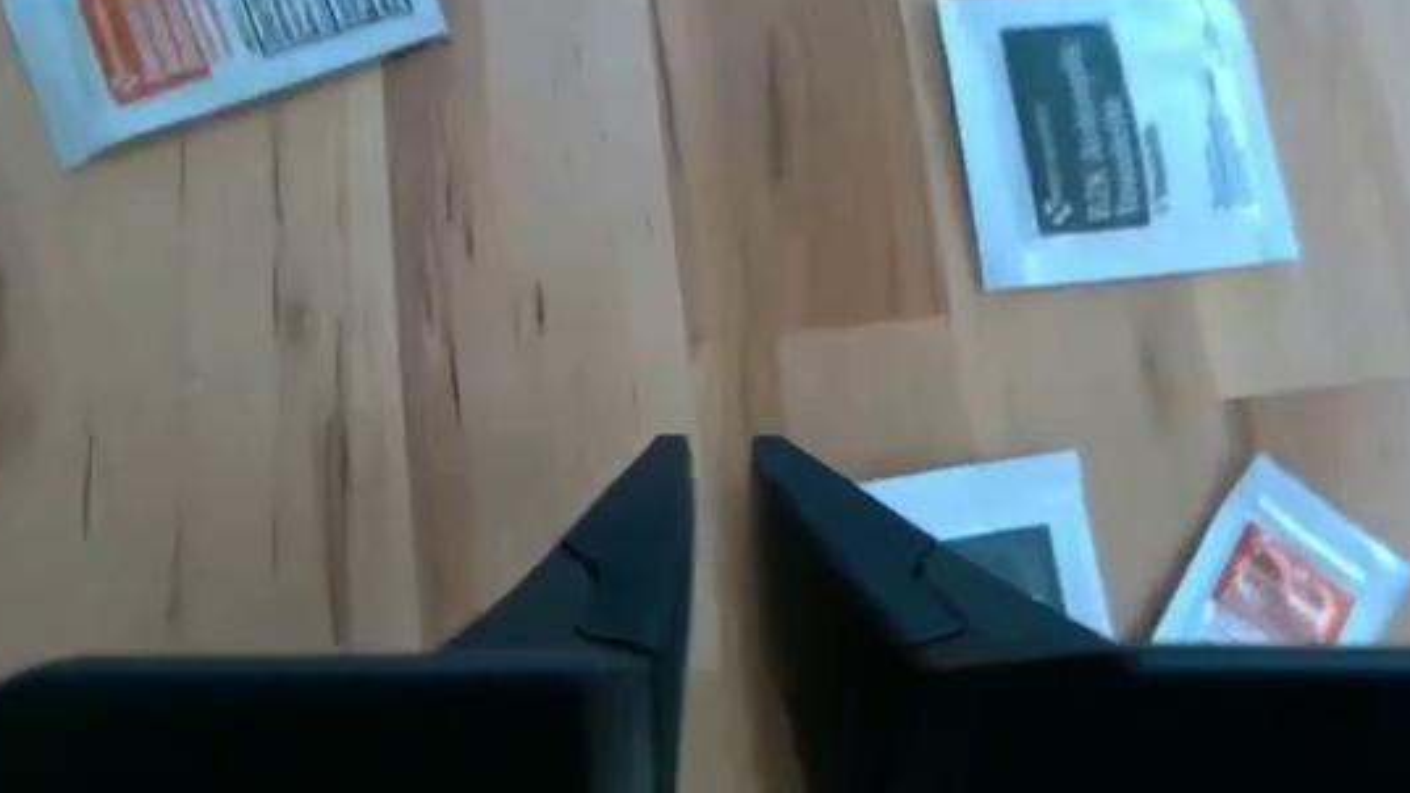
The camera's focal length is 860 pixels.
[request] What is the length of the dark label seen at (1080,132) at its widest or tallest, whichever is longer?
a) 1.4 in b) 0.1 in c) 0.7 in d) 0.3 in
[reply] a
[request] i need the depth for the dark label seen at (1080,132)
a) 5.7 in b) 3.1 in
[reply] a
